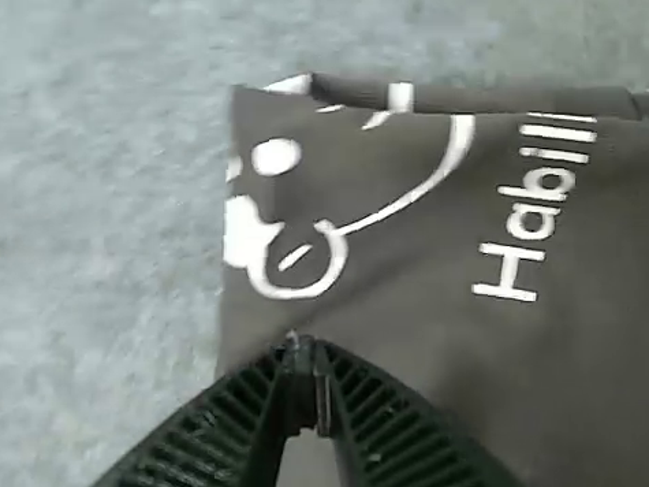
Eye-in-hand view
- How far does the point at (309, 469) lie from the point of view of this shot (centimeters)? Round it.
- Looks like 22 cm.
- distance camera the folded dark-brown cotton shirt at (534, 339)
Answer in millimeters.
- About 192 mm from the camera.
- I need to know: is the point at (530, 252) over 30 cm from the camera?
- No.
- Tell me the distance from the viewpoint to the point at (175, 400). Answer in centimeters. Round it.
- Estimated at 22 cm.
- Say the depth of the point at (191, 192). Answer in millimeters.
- It's 209 mm away.
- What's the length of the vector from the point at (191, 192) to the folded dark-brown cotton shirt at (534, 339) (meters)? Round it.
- It comes to 0.12 m.
